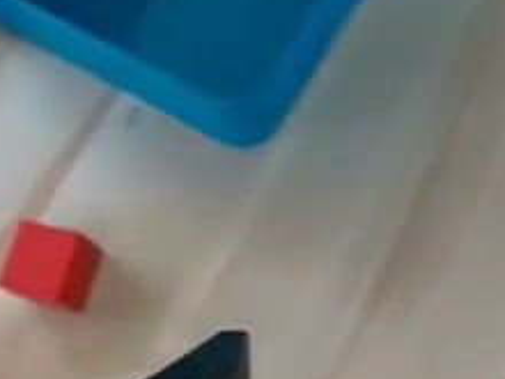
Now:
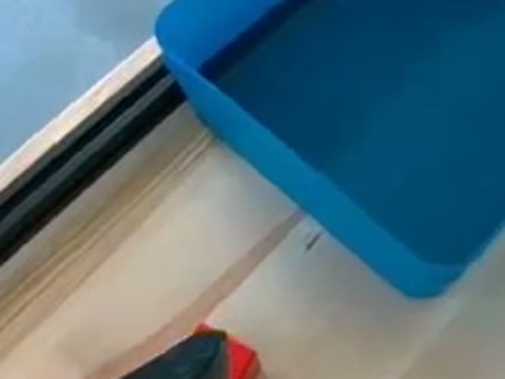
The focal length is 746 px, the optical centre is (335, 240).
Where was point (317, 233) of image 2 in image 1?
[135, 107]
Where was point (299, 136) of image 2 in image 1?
[97, 12]
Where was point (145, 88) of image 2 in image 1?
out of view
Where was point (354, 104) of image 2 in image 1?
out of view
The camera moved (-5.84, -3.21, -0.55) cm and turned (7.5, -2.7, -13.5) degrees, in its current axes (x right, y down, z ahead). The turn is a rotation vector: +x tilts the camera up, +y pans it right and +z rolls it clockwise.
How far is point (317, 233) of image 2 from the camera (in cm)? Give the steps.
Same point in image 1: (135, 107)
Lens distortion: small
Corrected for the turn = (135, 107) rotated by (-7.5, 2.7, 13.5) degrees = (199, 169)
Parallax in x = 199 - 317 = -118 px
Pixels from centre = 199 - 335 = -136 px
Depth = (focal length * move right - pixels from centre * move ahead) / parallax = (746 * (-5.84) - (-136) * (-0.55)) / (-118) = (-4356.64 - 74.8) / (-118) = -4431.44 / (-118) = 37.6 cm
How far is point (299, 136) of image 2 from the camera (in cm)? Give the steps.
Same point in image 1: (97, 12)
Lens distortion: small
Corrected for the turn = (97, 12) rotated by (-7.5, 2.7, 13.5) degrees = (188, 74)
Parallax in x = 188 - 299 = -111 px
Pixels from centre = 188 - 335 = -147 px
Depth = (focal length * move right - pixels from centre * move ahead) / parallax = (746 * (-5.84) - (-147) * (-0.55)) / (-111) = (-4356.64 - 80.85) / (-111) = -4437.49 / (-111) = 40.0 cm
